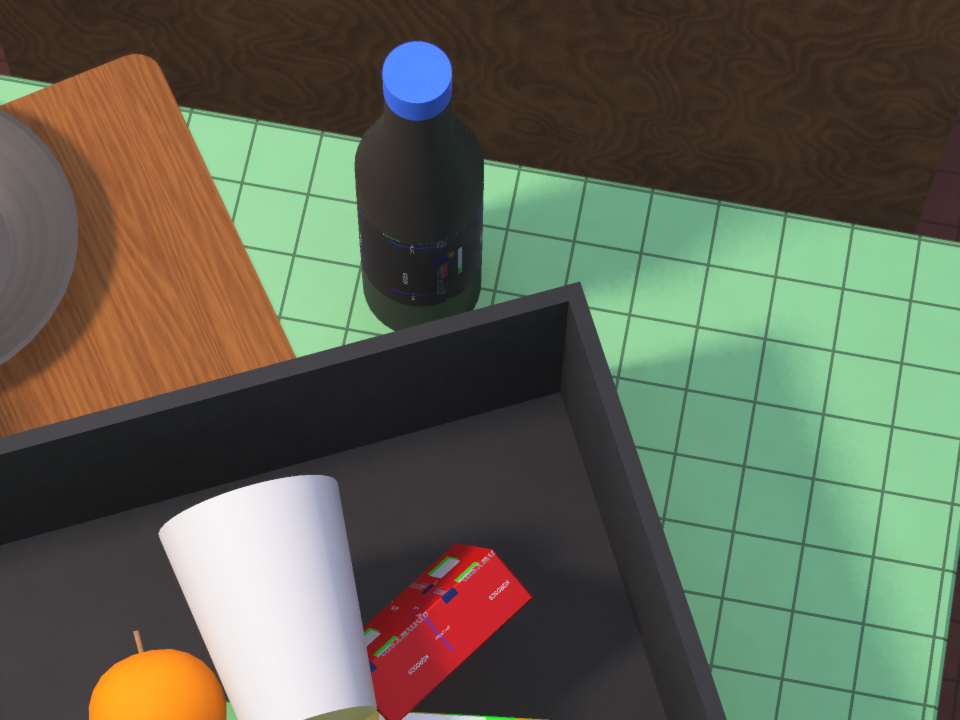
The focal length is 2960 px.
does the cup at (276,599) exceed 2 m in distance from the camera
Write 1 for yes and 0 for no.

0

does the bottle at (419,196) exceed 0.6 m in distance from the camera
Write 1 for yes and 0 for no.

1

does the box at (438,625) exceed 0.8 m in distance from the camera
Write 1 for yes and 0 for no.

1

does the point at (539,42) exceed 2.7 m in distance from the camera
Write 1 for yes and 0 for no.

0

does the point at (599,224) exceed 0.7 m in distance from the camera
Write 1 for yes and 0 for no.

1

